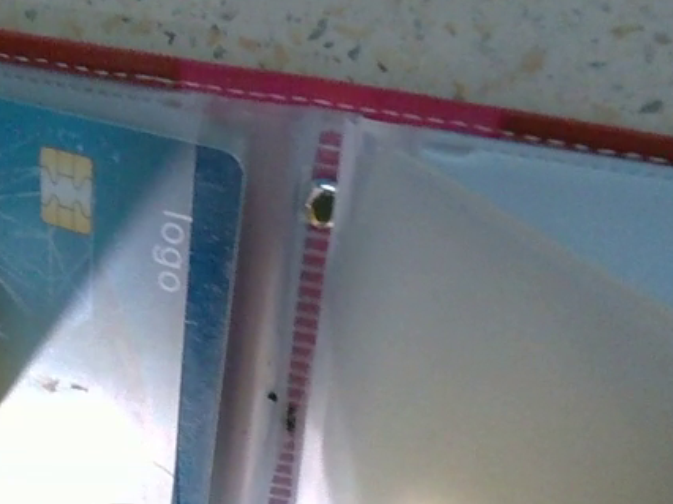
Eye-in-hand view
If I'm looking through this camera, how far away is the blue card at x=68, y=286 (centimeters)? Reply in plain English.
The blue card at x=68, y=286 lies at roughly 9.6 centimeters from the camera.
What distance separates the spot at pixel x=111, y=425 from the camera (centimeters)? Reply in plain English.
Looking through the camera, the spot at pixel x=111, y=425 is about 10.2 centimeters away.
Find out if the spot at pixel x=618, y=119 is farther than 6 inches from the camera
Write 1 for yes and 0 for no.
0
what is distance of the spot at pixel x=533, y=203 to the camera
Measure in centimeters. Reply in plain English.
Looking through the camera, the spot at pixel x=533, y=203 is about 8.5 centimeters away.
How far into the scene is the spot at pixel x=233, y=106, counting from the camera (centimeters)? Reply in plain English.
Relative to the camera, the spot at pixel x=233, y=106 sits at a depth of 8.6 centimeters.
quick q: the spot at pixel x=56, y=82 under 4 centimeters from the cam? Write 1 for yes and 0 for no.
0
